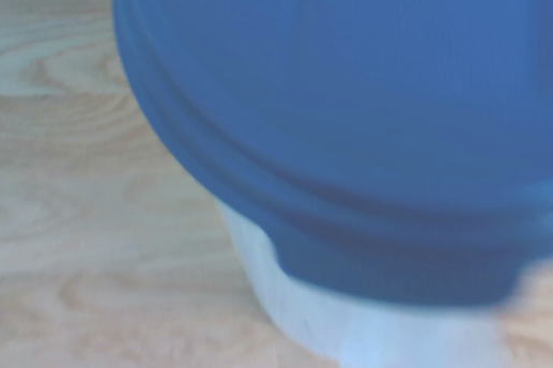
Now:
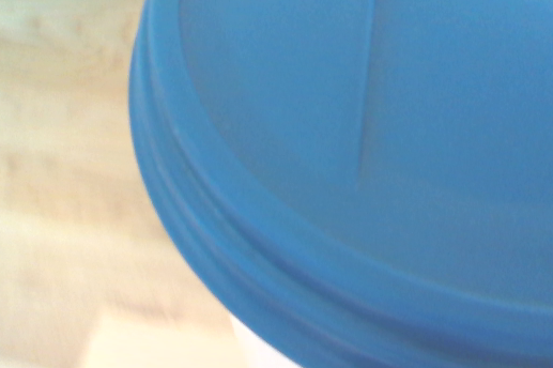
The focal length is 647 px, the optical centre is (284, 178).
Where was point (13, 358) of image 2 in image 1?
out of view
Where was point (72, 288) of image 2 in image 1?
out of view
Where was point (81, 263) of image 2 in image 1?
out of view
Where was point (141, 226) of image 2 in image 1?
[305, 367]
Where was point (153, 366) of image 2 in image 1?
out of view
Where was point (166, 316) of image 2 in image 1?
out of view
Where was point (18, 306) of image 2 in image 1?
out of view
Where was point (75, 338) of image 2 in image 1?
out of view
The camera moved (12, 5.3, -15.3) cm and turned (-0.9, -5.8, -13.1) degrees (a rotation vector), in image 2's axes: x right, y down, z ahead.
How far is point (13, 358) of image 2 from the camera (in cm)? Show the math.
In image 1: out of view, so can't triangulate
Estimated depth ~ 42.0 cm
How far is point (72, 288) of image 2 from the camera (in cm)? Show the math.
In image 1: out of view, so can't triangulate
Estimated depth ~ 43.6 cm
